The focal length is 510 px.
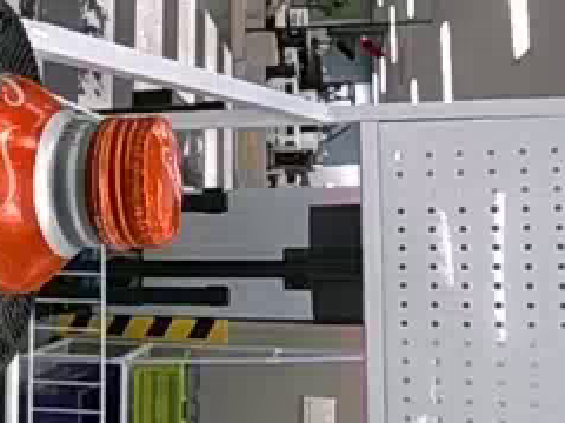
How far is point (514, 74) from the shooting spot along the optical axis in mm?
4155

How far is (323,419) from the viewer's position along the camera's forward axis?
2.064m

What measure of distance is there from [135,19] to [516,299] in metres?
3.282

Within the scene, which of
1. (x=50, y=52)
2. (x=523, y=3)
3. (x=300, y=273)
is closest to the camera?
(x=50, y=52)

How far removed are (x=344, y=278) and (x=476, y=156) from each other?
95.2 cm

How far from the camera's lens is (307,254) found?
1383mm

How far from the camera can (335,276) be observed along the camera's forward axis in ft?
4.510

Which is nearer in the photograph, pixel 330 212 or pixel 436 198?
pixel 436 198

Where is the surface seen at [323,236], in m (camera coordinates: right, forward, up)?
(0.108, 1.432, -0.066)

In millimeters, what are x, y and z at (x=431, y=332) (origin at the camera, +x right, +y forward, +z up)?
(124, 452, -101)

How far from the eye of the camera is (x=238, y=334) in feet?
7.034

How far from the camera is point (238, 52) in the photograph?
651.2 cm

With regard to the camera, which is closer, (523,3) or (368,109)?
(368,109)

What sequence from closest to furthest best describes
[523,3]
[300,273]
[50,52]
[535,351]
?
[50,52], [535,351], [300,273], [523,3]

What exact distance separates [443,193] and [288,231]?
1.519 meters

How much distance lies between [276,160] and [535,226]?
27.608 ft

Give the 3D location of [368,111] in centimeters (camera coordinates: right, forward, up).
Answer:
(7.5, 46.0, 8.9)

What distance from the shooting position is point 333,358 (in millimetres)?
1862

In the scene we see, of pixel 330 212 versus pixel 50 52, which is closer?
pixel 50 52

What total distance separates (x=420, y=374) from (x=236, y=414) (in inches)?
71.13

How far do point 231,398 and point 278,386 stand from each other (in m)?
0.200

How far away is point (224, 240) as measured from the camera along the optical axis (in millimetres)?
1984

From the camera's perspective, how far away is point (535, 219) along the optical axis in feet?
1.470
